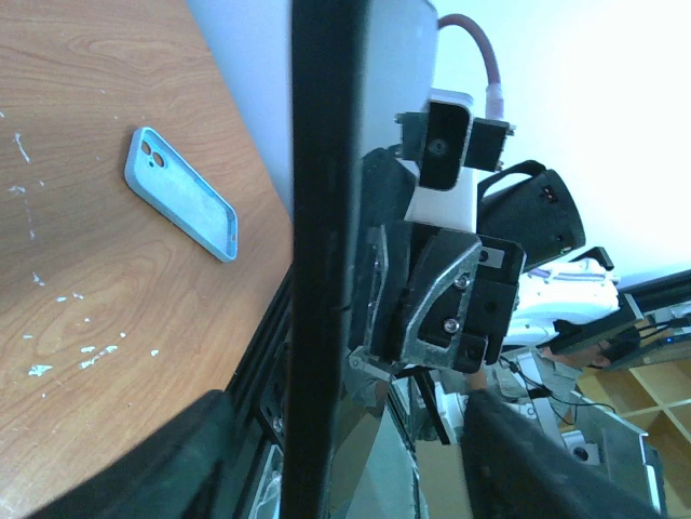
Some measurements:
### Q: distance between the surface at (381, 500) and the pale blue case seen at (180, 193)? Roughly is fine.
23 inches

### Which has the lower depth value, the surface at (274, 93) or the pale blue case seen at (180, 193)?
the pale blue case seen at (180, 193)

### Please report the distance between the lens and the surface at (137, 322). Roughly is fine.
12 inches

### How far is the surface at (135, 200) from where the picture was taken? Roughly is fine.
14 inches

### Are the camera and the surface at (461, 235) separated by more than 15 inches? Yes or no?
no

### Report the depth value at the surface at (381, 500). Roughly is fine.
27 inches

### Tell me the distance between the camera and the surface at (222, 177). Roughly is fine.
21 inches

